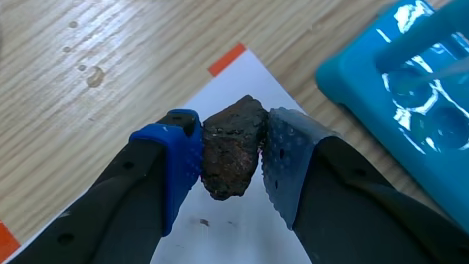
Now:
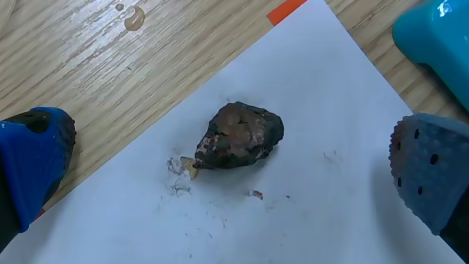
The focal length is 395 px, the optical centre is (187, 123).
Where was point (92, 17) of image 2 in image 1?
[59, 77]
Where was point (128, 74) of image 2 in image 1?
[90, 124]
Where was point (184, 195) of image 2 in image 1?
hidden
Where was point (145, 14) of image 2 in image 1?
[104, 73]
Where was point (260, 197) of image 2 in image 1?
[206, 224]
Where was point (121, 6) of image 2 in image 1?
[83, 67]
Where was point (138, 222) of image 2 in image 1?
hidden
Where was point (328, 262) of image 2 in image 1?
out of view
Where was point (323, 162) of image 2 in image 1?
[260, 191]
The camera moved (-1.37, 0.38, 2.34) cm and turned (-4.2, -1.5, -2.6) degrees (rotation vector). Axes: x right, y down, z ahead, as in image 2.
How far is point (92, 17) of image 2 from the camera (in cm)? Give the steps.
Match in image 1: (59, 77)
Lens distortion: small
Without the rotation = (59, 77) rotated by (4.2, 1.5, 2.6) degrees = (72, 42)
Disparity in y = 42 - 17 = 25 px
Pixels from centre = 42 - 123 = -81 px
Depth = (focal length × move down - pixels from centre × move ahead) / disparity = (395 × 0.38 - (-81) × 2.34) / 25 = (150.1 - (-189.54)) / 25 = 339.64 / 25 = 13.6 cm
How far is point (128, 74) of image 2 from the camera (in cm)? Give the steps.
Match in image 1: (90, 124)
Lens distortion: small
Without the rotation = (90, 124) rotated by (4.2, 1.5, 2.6) degrees = (101, 91)
Disparity in x = 101 - 128 = -27 px
Pixels from centre = 101 - 187 = -86 px
Depth = (focal length × move right - pixels from centre × move ahead) / disparity = (395 × (-1.37) - (-86) × 2.34) / (-27) = (-541.15 - (-201.24)) / (-27) = -339.91 / (-27) = 12.6 cm
